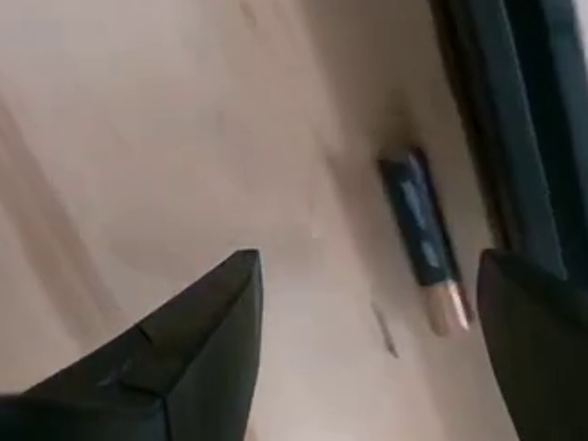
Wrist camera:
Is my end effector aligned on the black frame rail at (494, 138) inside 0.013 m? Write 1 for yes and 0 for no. 0
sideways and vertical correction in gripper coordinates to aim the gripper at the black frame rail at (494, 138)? 0.023 m right; 0.022 m up
